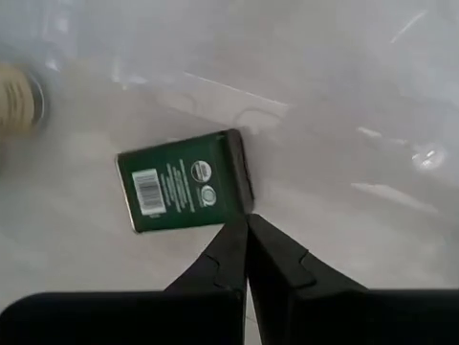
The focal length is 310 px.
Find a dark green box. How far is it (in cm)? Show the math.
Position in the image: (185, 176)
Edge pixels: (126, 198), (247, 171)
Size in the image = sqrt((247 - 126)^2 + (198 - 171)^2) = 124 px
Physical size ≈ 8.6 cm
Depth = focal length * physical size / size in the image = 310 * 8.6 / 124 = 21.5 cm
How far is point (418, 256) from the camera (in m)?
0.192
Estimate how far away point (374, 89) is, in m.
0.183
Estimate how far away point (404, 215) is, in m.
0.190
